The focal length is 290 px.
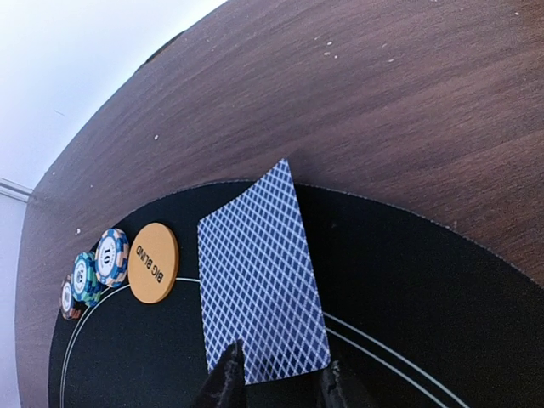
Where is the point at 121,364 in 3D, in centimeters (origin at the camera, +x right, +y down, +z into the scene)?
(-10.4, 10.9, 15.4)

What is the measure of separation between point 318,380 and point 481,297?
0.07 meters

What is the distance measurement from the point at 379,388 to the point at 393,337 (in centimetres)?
2.0

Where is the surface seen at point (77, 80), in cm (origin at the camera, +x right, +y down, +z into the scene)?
(-26.7, -16.3, 30.0)

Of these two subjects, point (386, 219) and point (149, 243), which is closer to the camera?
point (386, 219)

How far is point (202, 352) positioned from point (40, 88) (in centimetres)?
41.0

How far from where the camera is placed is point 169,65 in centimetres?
24.2

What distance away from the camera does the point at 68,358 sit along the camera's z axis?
0.20 metres

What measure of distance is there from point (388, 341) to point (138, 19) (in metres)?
0.36

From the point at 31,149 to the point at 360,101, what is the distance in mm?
553

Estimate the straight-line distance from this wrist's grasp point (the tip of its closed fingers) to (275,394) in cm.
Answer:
2.7

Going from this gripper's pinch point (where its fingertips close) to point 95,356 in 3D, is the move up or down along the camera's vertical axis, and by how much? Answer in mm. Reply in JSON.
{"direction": "down", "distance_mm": 66}

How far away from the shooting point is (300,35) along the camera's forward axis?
0.16 m

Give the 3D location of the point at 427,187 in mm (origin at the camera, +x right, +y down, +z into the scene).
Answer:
(58, -5, 99)

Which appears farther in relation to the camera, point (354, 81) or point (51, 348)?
point (51, 348)

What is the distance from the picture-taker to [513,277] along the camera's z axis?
7.2 centimetres

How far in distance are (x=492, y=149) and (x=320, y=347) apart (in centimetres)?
9.6

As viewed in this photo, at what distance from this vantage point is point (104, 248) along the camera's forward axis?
0.591ft

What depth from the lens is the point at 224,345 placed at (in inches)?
4.33

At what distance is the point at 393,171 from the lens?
0.11 meters

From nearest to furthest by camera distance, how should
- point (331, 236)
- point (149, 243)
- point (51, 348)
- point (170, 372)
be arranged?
point (331, 236), point (170, 372), point (149, 243), point (51, 348)

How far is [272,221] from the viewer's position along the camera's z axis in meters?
0.12

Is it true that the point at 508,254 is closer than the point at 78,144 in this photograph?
Yes

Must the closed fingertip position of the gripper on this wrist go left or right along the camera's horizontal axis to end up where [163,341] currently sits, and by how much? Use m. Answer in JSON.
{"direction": "left", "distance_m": 0.064}

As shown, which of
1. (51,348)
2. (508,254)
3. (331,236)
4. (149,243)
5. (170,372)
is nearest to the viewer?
(508,254)

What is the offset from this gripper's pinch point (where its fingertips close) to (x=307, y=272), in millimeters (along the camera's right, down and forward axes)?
(9, -30, 6)

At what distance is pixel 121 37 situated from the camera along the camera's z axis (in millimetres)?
266
